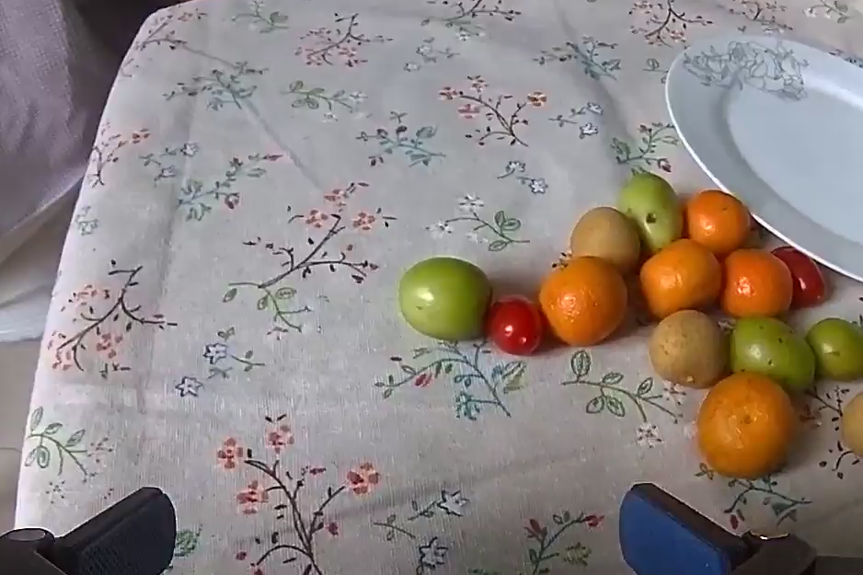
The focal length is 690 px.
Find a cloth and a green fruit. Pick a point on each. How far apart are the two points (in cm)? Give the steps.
Cloth: pixel (389, 499), depth ≈ 21.0 cm
Green fruit: pixel (445, 292), depth ≈ 23.0 cm
Difference in the image plane ≈ 6.8 cm
Depth difference = 23.0 - 21.0 = 2.0 cm
Distance = √(difference in the image plane² + depth difference²) = √(6.8² + 2.0²) = 7.1 cm
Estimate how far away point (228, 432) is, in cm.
22.5
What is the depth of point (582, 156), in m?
0.301
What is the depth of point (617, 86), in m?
0.338
